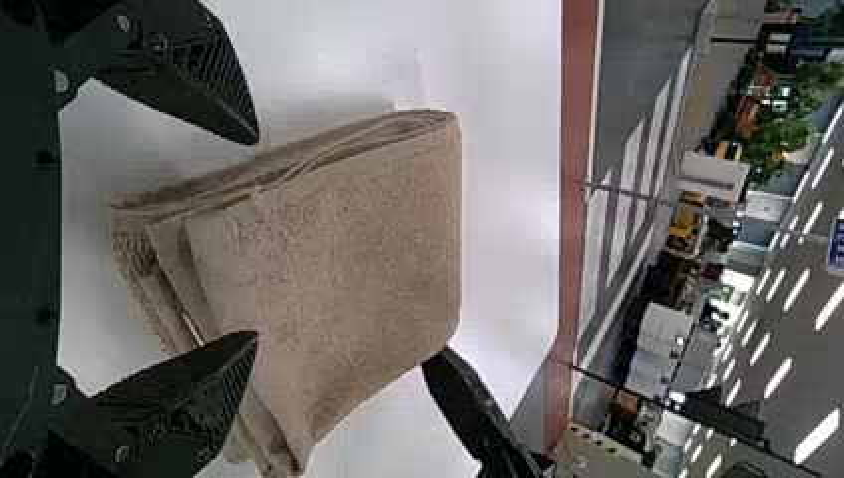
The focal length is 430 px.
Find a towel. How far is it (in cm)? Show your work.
Location: (355, 238)
Endpoints: (169, 350), (458, 254)
Span in pixels = sqrt((458 - 169)^2 + (350 - 254)^2) = 305 px
Actual span: about 18.5 cm
Depth = focal length * actual span / span in pixels = 430 * 18.5 / 305 = 26.1 cm
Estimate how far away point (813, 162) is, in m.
7.130
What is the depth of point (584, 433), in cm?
577.0
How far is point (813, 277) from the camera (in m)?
5.912
